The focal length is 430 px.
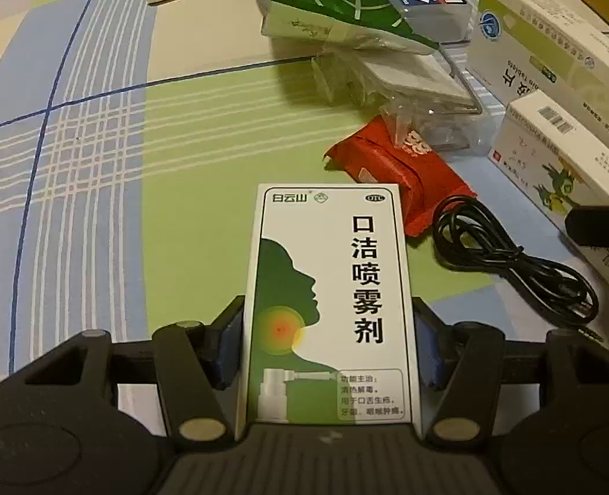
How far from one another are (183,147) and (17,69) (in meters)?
0.188

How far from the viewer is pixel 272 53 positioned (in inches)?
10.14

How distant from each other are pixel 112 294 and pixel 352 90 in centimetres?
16.4

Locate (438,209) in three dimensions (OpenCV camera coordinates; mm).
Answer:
(56, -15, 176)

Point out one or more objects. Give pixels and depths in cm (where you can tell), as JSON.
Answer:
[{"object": "tabletop", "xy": [60, 153], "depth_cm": 22.3}, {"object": "spray box", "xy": [330, 300], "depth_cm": 13.8}, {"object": "black cable", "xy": [508, 265]}]

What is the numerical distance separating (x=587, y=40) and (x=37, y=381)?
241 mm

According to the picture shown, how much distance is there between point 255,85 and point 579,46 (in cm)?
18.0

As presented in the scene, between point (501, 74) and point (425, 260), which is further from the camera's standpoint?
point (501, 74)

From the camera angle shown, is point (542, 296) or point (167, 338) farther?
point (542, 296)

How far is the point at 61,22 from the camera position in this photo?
29.4cm

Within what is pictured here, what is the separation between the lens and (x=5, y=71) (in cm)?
26.7

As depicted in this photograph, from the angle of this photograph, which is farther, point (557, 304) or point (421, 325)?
point (557, 304)

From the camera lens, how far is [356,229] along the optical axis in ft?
0.499

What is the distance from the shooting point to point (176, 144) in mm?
223

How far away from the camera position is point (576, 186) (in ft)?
0.540

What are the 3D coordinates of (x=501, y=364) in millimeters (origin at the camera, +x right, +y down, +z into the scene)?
(40, 25, 80)

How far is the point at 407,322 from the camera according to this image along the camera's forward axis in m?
0.132

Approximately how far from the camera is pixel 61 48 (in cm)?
27.4
